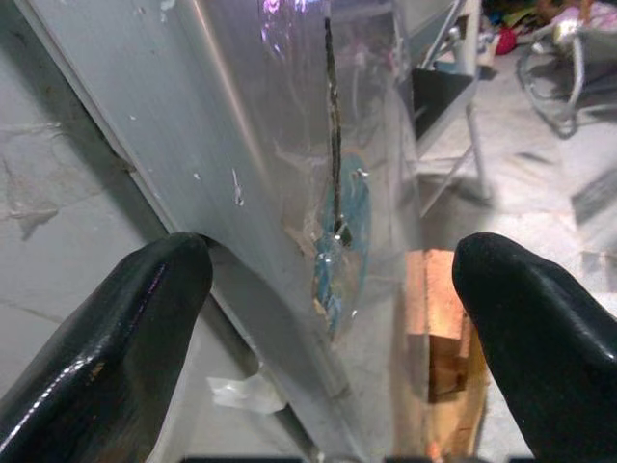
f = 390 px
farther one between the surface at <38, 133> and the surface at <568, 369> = the surface at <38, 133>
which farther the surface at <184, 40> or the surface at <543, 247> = the surface at <543, 247>
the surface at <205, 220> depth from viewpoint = 0.094 meters
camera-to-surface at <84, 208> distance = 0.096 meters
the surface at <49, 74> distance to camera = 0.077 meters
